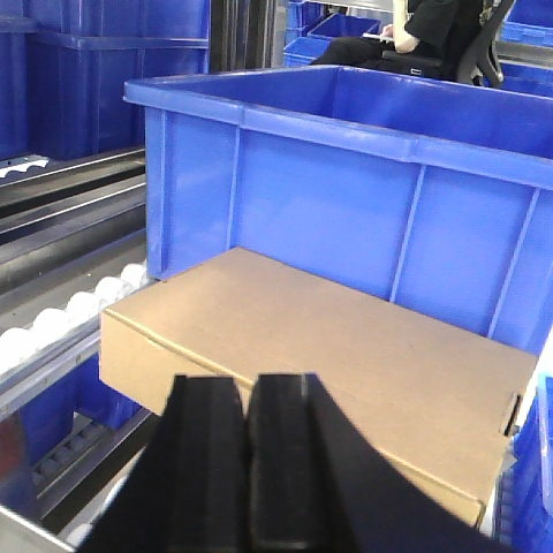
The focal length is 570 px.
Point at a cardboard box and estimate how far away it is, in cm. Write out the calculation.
Pixel: (427, 388)
Edge pixels: (119, 302), (507, 439)
Size in pixels = sqrt((507 - 119)**2 + (439 - 302)**2) = 411 px
Real size ~ 23.5 cm
Depth = focal length * real size / size in pixels = 570 * 23.5 / 411 = 32.6 cm
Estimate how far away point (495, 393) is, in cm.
32.5
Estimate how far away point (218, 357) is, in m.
0.323
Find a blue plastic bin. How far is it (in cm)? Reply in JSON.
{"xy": [340, 172], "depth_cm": 40.4}
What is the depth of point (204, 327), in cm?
35.4
